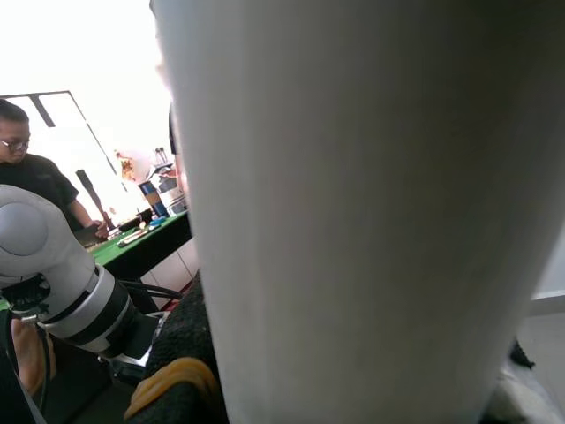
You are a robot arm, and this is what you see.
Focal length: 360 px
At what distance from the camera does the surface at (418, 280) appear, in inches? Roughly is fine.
Approximately 2in.
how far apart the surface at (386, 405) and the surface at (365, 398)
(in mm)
approx 4mm
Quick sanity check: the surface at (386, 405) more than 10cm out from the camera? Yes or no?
no
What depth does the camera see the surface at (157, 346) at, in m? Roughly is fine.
It's roughly 0.07m from the lens.
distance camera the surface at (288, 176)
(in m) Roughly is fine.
Roughly 0.05m from the viewpoint.
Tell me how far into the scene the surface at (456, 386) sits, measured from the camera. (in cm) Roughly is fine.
Depth: 6cm.
